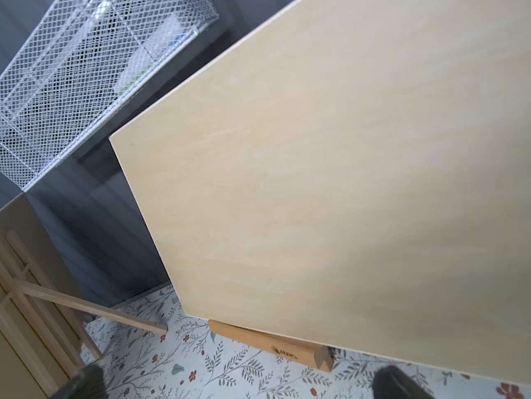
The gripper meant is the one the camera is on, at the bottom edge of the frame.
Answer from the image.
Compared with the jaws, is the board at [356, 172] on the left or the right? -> right
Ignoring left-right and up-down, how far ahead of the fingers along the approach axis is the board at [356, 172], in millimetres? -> 148
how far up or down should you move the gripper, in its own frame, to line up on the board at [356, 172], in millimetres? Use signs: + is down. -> -24
